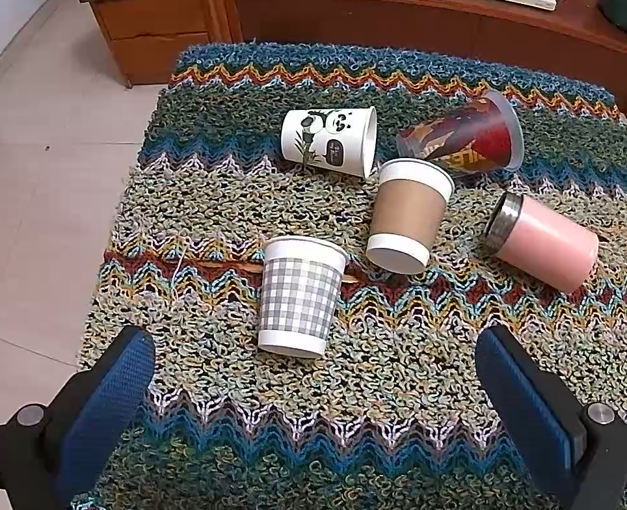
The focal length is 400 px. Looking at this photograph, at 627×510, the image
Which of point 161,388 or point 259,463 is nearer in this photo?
point 259,463

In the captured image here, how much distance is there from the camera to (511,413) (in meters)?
0.089

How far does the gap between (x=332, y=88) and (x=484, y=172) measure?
21.3 cm

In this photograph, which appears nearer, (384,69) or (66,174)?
(384,69)

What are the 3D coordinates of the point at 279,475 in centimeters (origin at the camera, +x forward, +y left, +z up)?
(29.9, 2.8, -18.5)

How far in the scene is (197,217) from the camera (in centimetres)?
39.6

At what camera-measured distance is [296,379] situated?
334 mm

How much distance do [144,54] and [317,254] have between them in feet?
4.368

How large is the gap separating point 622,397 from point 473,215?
26.1 cm

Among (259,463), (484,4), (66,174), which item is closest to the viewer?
(259,463)

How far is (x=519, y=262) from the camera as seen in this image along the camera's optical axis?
33.5 centimetres

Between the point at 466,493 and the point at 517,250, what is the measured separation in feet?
0.726

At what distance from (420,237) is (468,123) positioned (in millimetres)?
132

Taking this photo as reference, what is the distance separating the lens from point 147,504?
287 mm

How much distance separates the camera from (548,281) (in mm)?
331

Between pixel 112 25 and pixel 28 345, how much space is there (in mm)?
1108

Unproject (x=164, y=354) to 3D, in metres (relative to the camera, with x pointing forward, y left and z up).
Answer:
(0.343, 0.136, -0.093)

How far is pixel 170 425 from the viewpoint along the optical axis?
0.318 metres

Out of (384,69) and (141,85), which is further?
(141,85)

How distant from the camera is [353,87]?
466 mm

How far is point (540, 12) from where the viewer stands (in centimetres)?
103.4

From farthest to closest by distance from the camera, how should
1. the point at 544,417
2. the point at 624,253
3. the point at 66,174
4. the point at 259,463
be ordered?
the point at 66,174 > the point at 624,253 > the point at 259,463 > the point at 544,417

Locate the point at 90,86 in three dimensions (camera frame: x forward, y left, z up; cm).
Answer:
(143.1, 97.8, 71.2)
